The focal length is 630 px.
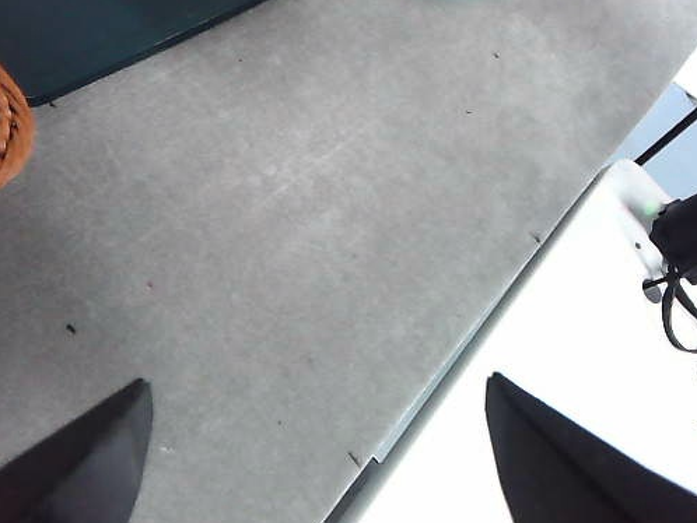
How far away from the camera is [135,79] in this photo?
1.174 feet

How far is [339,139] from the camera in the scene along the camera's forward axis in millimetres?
413

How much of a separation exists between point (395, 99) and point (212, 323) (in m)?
0.22

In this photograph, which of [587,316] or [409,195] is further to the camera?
[587,316]

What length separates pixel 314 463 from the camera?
33.1 cm

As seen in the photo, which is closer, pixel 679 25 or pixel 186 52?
pixel 186 52

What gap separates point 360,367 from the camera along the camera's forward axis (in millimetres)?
363

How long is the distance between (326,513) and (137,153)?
0.705 ft

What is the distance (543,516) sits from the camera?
0.10 meters

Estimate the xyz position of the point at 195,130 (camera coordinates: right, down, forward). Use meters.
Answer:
(-0.089, -0.076, 0.365)

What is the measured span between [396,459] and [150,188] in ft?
0.66

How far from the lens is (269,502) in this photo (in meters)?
0.31

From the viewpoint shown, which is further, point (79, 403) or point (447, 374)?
point (447, 374)

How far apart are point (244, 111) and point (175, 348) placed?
0.15 metres

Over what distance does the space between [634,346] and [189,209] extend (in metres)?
0.33

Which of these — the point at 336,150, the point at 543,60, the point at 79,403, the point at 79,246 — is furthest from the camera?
the point at 543,60

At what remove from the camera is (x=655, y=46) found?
25.26 inches

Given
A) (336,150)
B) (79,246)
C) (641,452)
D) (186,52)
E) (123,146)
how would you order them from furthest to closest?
(641,452) → (336,150) → (186,52) → (123,146) → (79,246)

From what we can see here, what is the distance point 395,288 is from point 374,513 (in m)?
0.13

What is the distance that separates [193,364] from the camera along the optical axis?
31.9 centimetres

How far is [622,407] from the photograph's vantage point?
0.44 meters

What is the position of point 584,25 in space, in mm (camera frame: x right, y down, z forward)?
(218, -219, 595)

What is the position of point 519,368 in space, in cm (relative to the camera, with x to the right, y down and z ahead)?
(10.9, 6.8, 41.5)
